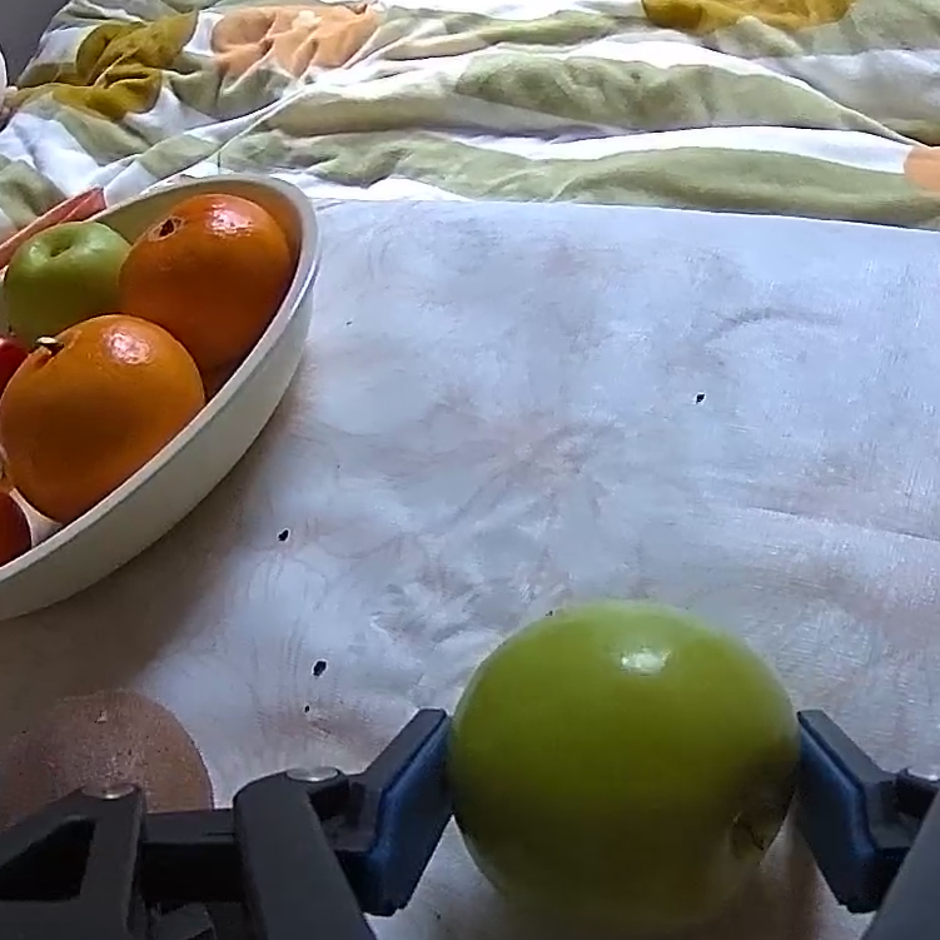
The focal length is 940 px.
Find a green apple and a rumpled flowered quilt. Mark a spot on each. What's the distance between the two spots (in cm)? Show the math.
Green apple: pixel (621, 755), depth ≈ 11.2 cm
Rumpled flowered quilt: pixel (727, 66), depth ≈ 70.8 cm
Difference in the image plane ≈ 40.8 cm
Depth difference = 70.8 - 11.2 = 59.6 cm
Distance = sqrt(difference in the image plane^2 + depth difference^2) = sqrt(40.8^2 + 59.6^2) = 72.2 cm
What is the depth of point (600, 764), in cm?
11.2
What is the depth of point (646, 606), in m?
0.13
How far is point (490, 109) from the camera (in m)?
0.76
